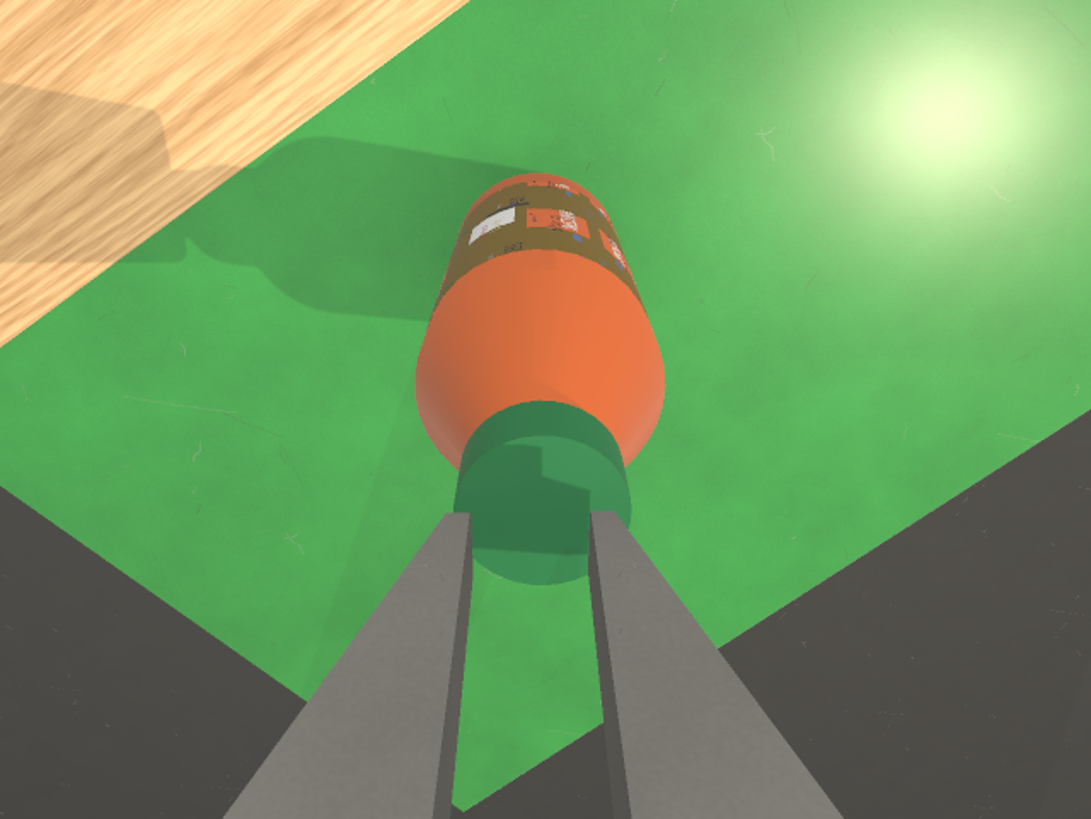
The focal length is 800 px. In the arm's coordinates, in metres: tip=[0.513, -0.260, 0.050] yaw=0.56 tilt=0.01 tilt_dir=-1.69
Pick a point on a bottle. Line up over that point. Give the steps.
Bottle: at (539, 367)
Going straight down, the gripper lands at: (530, 525)
Offset right in the image ≈ 0.002 m
Offset up in the image ≈ 0.019 m
Image right, in the arm's axes = (cos(yaw), sin(yaw)) = (cos(0.56), sin(0.56)) = (0.847, 0.531)
Image up, in the arm's axes = (-sin(yaw), cos(yaw)) = (-0.531, 0.847)
Move = offset right · image right + offset up · image up = 0.002 · (0.847, 0.531) + 0.019 · (-0.531, 0.847) = (-0.008, 0.017) m
Goal = tip + move = (0.513, -0.260) + (-0.008, 0.017) = (0.505, -0.243) m
Length of the move = √((-0.008)² + 0.017²) = 0.019 m
Lined up before moving (within 0.02 m)? 0.019 < 0.02, so yes
